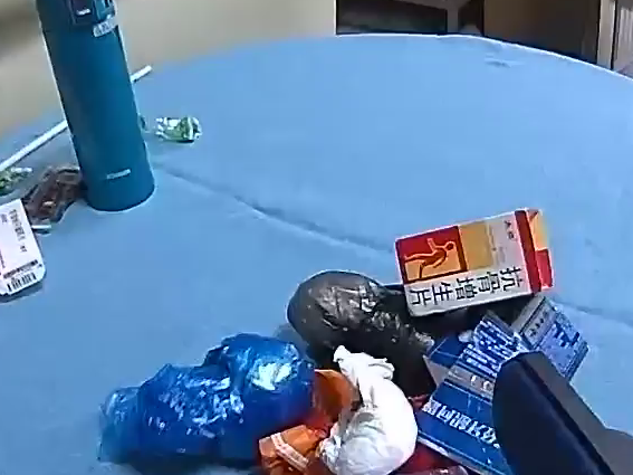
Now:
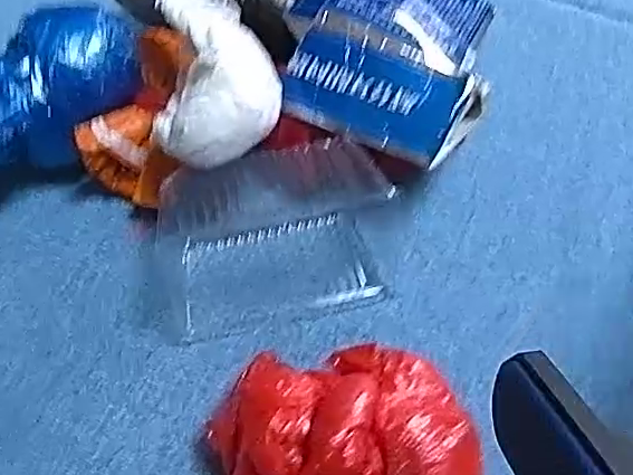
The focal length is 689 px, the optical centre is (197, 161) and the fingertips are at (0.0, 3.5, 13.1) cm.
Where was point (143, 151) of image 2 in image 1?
[307, 459]
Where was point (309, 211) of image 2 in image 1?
out of view
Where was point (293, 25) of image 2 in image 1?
[431, 368]
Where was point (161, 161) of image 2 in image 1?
[322, 472]
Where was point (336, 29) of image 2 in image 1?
[463, 384]
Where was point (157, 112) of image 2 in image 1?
[322, 435]
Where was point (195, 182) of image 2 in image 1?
out of view
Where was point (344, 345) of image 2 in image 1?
out of view
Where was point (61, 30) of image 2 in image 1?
[258, 360]
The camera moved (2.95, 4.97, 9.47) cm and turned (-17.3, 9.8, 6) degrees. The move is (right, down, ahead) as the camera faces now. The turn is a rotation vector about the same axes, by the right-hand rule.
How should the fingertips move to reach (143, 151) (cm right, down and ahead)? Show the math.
In image 1: (307, 459)
Lens distortion: too large to triangulate
Depth: about 27.8 cm
Right of the camera = (x - centre x) * depth / focal length = (143 - 197) * 27.8 / 689 = -2.2 cm
Down from the camera = (y - centre y) * depth / focal length = (151 - 161) * 27.8 / 689 = -0.4 cm
Offset = (right, down, depth) - fingertips = (-2.2, -0.4, 27.8) - (0.0, 3.5, 13.1) = (-2.2, -3.9, 14.7) cm
Between the fingers? no
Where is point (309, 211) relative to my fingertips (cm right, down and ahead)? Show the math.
In image 1: out of view, so can't triangulate
Depth: about 26.6 cm
Right of the camera = (x - centre x) * depth / focal length = (309 - 197) * 26.6 / 689 = 4.3 cm
Down from the camera = (y - centre y) * depth / focal length = (211 - 161) * 26.6 / 689 = 1.9 cm
Offset = (right, down, depth) - fingertips = (4.3, 1.9, 26.6) - (0.0, 3.5, 13.1) = (4.3, -1.6, 13.5) cm
Between the fingers? no
